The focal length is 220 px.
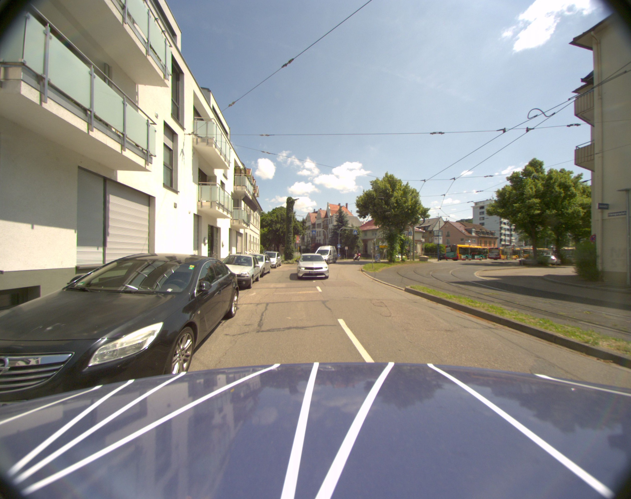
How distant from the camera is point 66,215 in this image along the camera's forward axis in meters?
4.91

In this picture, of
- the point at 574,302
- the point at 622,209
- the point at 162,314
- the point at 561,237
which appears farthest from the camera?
the point at 561,237

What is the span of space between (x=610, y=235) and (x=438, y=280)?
26.8 ft

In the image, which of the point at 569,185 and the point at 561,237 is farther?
the point at 561,237

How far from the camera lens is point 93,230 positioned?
5.79 m

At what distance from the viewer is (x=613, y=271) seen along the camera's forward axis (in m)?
11.2

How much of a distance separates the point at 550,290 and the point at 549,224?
27.7m

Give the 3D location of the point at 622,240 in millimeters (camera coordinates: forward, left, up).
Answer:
(10924, -15058, 560)

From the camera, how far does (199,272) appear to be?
3845mm

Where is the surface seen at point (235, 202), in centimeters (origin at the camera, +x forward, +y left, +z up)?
(2075, 760, 463)

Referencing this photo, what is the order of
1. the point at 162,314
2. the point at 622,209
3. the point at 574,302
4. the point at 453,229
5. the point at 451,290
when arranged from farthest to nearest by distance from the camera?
the point at 453,229
the point at 622,209
the point at 451,290
the point at 574,302
the point at 162,314

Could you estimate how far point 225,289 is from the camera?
15.3 ft

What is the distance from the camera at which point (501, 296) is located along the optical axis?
8.78 meters

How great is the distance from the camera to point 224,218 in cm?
1367

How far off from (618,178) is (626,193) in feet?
3.45

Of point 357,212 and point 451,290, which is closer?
point 451,290

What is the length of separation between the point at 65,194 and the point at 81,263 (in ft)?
5.51

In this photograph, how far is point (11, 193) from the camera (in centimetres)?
396

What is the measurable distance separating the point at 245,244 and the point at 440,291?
1830 cm

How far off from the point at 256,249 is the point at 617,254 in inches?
1221

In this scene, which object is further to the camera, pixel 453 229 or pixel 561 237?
pixel 453 229

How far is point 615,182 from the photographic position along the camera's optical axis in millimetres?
11128

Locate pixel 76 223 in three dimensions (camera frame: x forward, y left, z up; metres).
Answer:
(5.35, 5.80, 0.69)
